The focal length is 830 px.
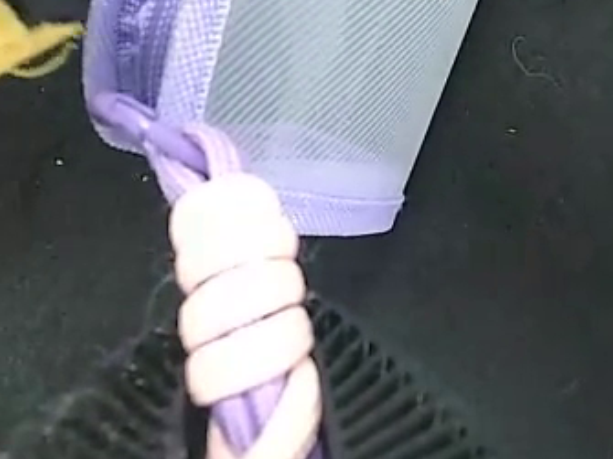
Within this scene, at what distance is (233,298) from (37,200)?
14.1cm

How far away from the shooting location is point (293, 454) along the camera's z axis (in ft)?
0.33

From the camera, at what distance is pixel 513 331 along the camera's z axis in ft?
0.85

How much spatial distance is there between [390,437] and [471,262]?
0.524ft

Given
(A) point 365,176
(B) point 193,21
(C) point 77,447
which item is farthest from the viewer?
(A) point 365,176

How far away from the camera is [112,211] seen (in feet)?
0.76

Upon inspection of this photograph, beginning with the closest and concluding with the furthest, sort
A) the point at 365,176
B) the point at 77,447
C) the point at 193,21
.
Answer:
the point at 77,447 < the point at 193,21 < the point at 365,176

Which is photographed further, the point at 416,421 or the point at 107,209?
the point at 107,209

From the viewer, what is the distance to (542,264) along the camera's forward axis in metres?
0.26

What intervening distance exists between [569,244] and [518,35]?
6.5 centimetres

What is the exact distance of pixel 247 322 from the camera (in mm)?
107

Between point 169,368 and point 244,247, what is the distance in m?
0.02

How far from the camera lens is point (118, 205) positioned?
0.23 m

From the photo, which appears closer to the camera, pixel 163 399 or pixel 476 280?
pixel 163 399

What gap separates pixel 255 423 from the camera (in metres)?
0.10

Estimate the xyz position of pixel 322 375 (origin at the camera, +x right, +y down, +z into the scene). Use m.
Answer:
(0.002, 0.019, 0.109)

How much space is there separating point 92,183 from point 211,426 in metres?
0.14

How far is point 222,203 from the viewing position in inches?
4.40

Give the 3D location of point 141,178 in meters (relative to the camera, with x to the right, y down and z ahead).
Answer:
(-0.046, -0.014, 0.231)

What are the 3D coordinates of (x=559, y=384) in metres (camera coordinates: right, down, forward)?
(0.079, 0.049, 0.263)

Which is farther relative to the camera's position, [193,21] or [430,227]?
[430,227]

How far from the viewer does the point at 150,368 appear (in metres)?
0.11
